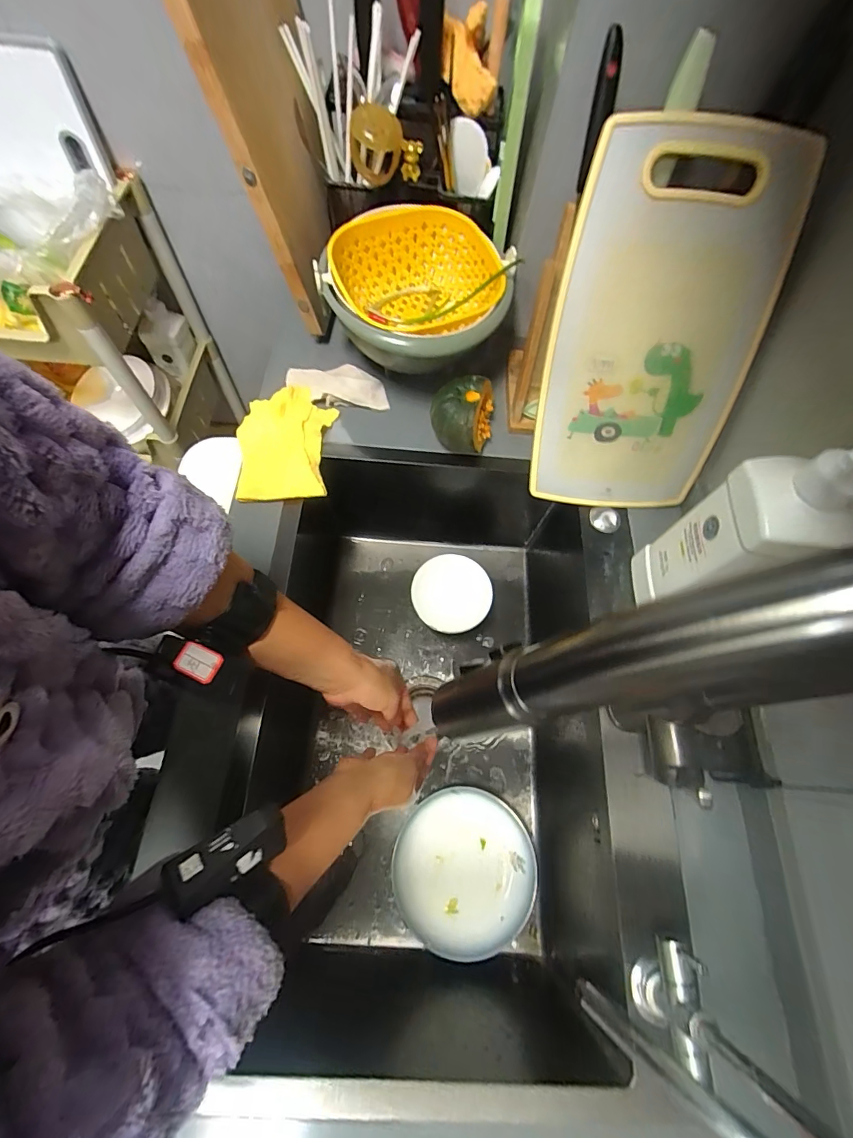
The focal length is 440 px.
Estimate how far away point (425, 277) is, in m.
0.523
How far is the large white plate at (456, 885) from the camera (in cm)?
58.5
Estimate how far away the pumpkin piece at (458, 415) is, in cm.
58.5
